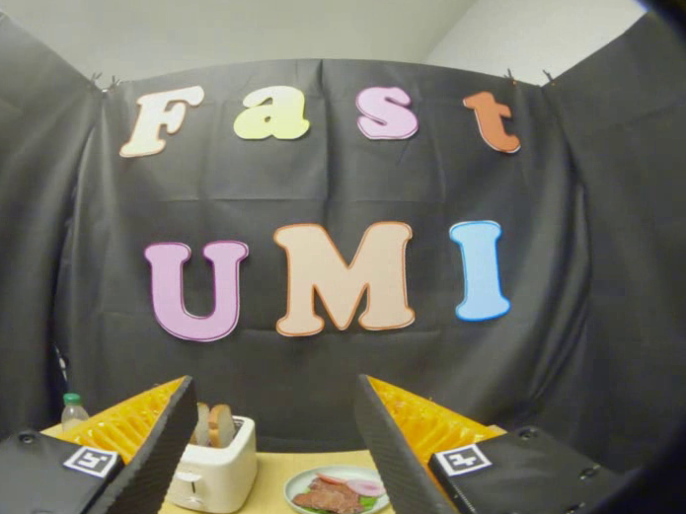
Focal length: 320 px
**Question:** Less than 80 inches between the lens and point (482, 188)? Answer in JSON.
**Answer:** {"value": true}

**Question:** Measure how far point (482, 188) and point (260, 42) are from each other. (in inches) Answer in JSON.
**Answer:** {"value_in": 86.0}

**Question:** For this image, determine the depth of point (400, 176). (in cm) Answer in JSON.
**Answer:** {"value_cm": 91.5}

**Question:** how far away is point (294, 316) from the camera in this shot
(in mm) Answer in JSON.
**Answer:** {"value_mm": 806}

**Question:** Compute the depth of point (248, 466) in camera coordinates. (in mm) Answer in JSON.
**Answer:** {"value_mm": 446}

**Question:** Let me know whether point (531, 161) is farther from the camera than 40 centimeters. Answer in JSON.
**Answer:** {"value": true}

